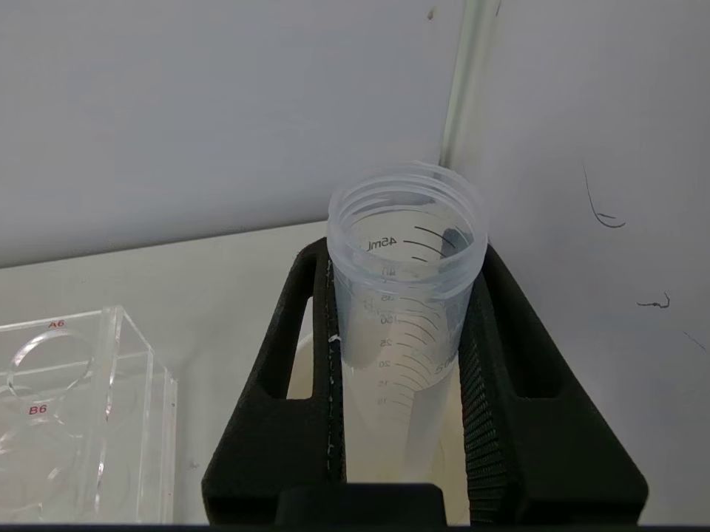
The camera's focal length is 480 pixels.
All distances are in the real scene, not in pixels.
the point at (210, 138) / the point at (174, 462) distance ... 17.5 cm
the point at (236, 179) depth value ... 30.6 cm
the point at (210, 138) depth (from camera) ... 27.8 cm
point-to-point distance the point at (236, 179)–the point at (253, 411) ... 24.7 cm
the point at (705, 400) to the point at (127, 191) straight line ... 30.3 cm
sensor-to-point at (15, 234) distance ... 30.1 cm
